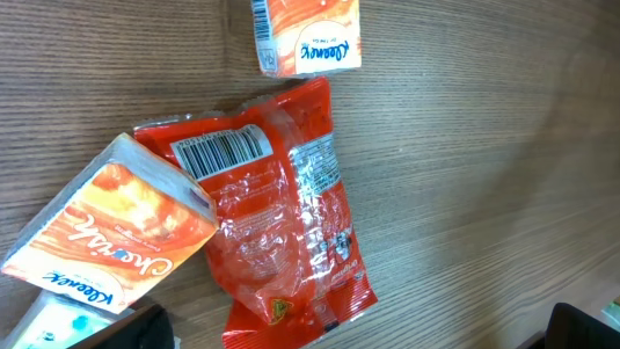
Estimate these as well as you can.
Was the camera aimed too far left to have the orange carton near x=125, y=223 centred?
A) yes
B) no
B
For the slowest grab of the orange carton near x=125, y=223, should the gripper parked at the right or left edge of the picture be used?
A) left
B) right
B
